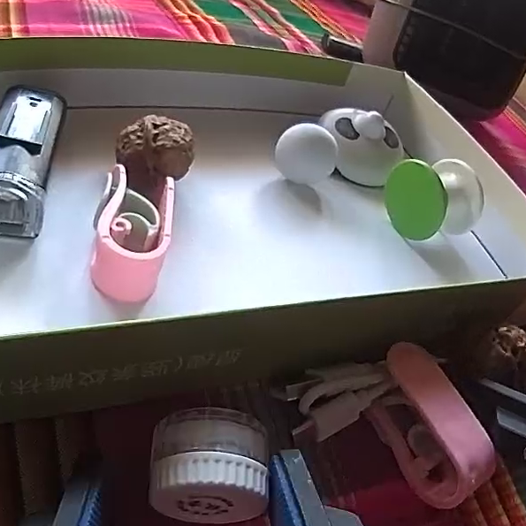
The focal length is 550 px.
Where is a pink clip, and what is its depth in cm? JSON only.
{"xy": [443, 474], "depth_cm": 13.7}
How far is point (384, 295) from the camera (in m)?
0.13
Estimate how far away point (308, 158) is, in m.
0.21
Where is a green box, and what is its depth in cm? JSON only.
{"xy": [281, 278], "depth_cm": 18.2}
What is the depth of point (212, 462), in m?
0.11
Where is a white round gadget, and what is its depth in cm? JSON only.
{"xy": [208, 453], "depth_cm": 11.1}
